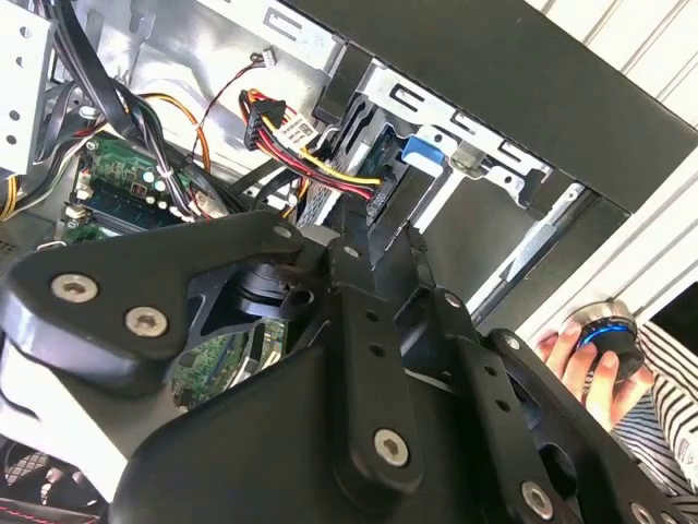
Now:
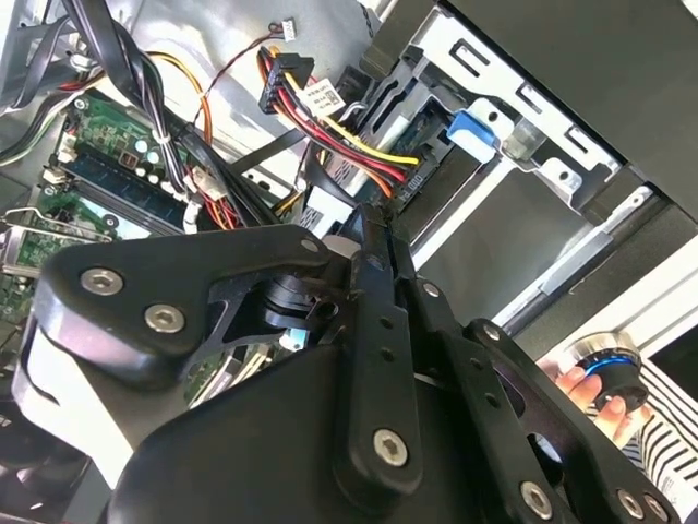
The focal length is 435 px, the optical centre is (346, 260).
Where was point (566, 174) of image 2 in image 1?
[510, 178]
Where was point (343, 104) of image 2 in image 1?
[316, 133]
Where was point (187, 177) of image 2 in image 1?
[191, 203]
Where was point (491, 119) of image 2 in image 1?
[437, 140]
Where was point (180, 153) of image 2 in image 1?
[183, 182]
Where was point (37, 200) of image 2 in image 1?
[62, 233]
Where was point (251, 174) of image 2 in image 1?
[250, 190]
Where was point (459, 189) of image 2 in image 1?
[421, 199]
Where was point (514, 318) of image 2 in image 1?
[482, 304]
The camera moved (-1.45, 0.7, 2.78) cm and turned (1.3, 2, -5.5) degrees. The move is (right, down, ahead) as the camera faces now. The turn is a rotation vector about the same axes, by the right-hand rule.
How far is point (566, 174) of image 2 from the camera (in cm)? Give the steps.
Match in image 1: (510, 178)
Lens distortion: small
With the camera's turn undone = (510, 178) rotated by (-1.3, -2, 5.5) degrees = (499, 204)
Parallax in x = 499 - 566 = -67 px
Pixels from centre = 499 - 346 = 153 px
Depth = (focal length * move right - pixels from centre * move ahead) / parallax = (435 * (-1.45) - 153 * 2.78) / (-67) = (-630.75 - 425.34) / (-67) = -1056.09 / (-67) = 15.8 cm
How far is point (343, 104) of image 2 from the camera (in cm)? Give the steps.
Match in image 1: (316, 133)
Lens distortion: small
With the camera's turn undone = (316, 133) rotated by (-1.3, -2, 5.5) degrees = (313, 140)
Parallax in y = 140 - 104 = 36 px
Pixels from centre = 140 - 260 = -120 px
Depth = (focal length * move down - pixels from centre * move ahead) / parallax = (435 * 0.7 - (-120) * 2.78) / 36 = (304.5 - (-333.6)) / 36 = 638.1 / 36 = 17.7 cm
